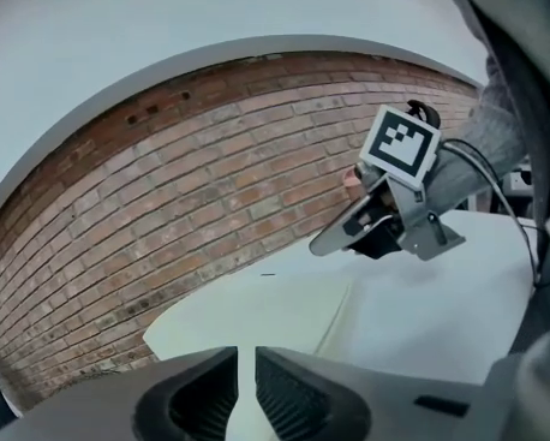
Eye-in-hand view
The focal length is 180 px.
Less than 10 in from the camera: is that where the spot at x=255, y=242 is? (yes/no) No.
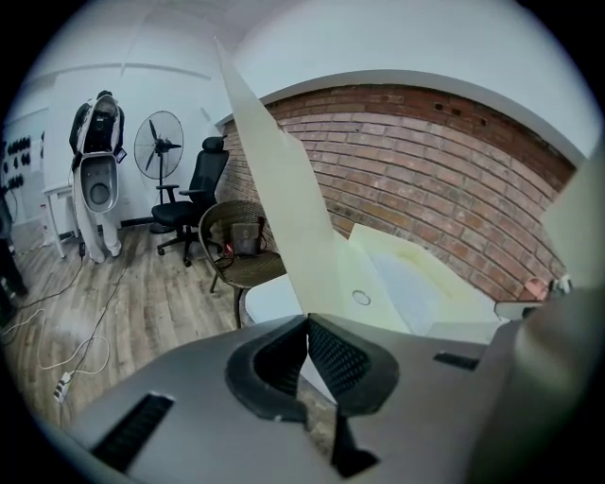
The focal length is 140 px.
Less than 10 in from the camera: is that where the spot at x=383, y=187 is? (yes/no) No.
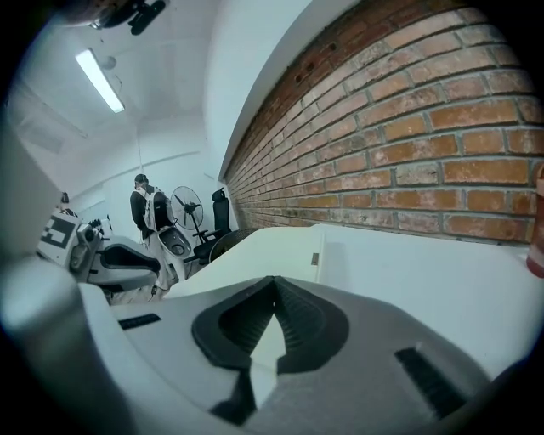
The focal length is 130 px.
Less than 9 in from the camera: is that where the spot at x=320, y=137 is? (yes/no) No.
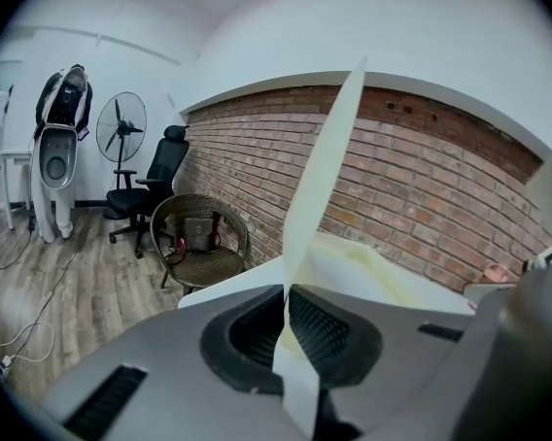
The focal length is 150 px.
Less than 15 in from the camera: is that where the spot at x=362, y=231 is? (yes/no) No.
